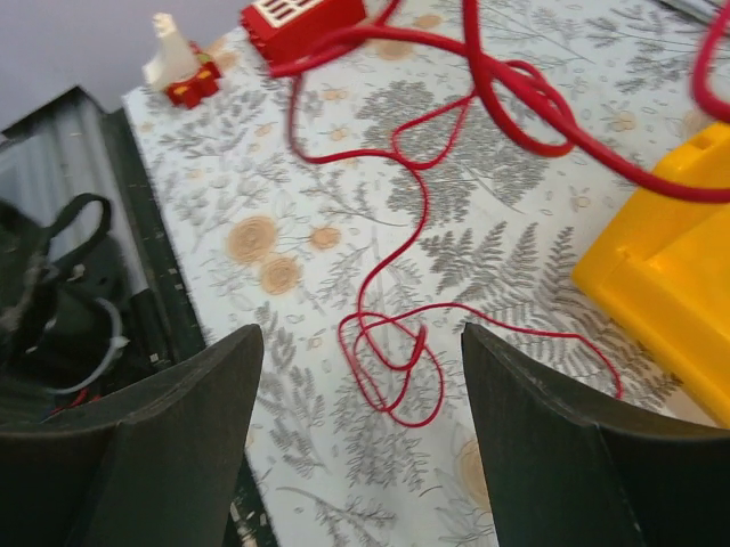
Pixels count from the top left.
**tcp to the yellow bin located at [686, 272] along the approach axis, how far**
About 6.8 centimetres along the axis.

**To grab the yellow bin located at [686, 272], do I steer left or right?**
I'd say right.

